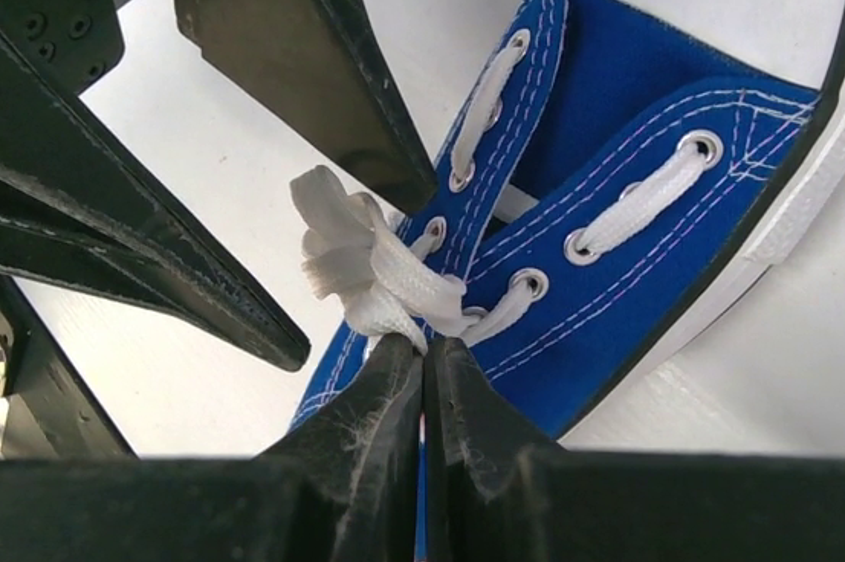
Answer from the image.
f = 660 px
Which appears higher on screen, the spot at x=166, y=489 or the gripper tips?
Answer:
The gripper tips are higher in the image.
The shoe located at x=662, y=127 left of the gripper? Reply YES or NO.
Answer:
NO
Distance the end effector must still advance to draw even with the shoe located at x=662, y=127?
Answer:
Something like 35 mm.
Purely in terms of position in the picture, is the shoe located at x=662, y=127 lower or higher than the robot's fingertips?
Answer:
The shoe located at x=662, y=127 is higher in the picture.
